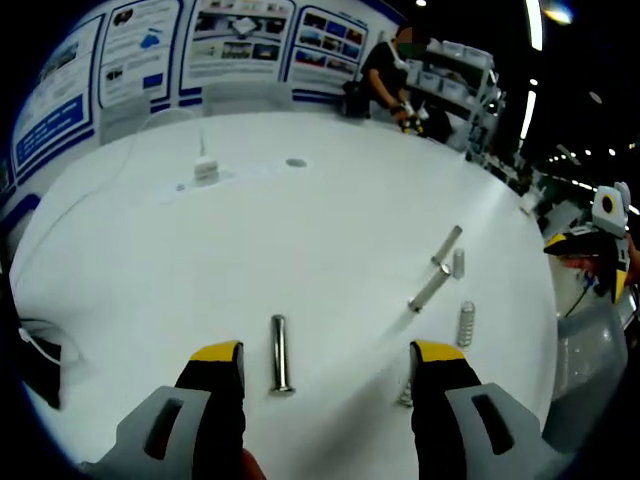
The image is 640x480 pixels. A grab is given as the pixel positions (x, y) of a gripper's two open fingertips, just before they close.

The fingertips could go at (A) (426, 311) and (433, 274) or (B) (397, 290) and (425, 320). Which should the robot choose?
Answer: A

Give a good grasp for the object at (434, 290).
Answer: [[427, 310], [428, 273]]

